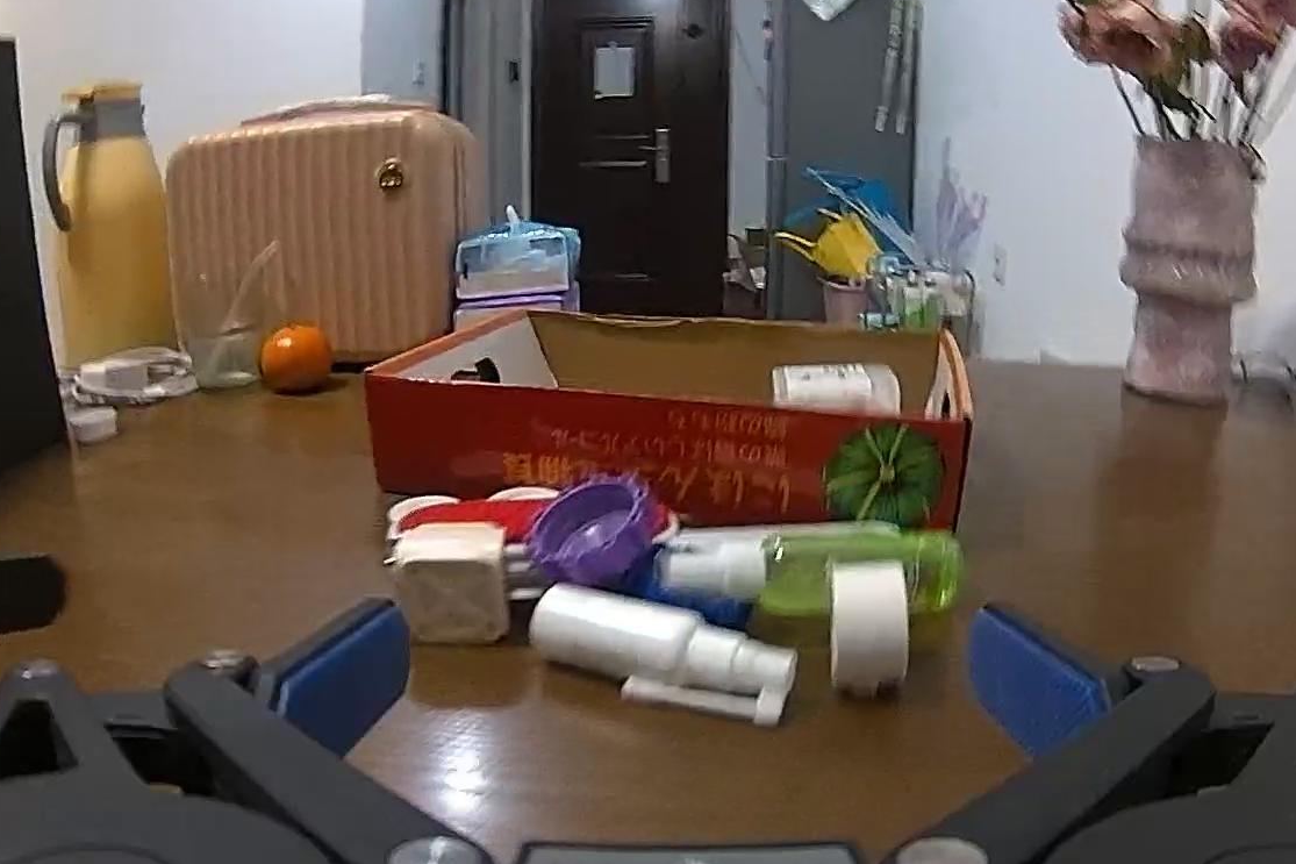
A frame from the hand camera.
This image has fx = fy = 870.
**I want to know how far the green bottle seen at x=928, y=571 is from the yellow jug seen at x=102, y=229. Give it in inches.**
Estimated: 33.1 inches.

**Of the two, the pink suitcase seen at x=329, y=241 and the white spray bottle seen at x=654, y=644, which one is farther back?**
The farther one is the pink suitcase.

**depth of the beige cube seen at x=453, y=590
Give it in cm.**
Roughly 32.2 centimeters from the viewpoint.

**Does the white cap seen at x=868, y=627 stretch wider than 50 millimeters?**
no

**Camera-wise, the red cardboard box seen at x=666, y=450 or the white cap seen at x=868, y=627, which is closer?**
That's the white cap.

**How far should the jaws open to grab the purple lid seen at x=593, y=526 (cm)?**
Looks like 5.4 centimeters.

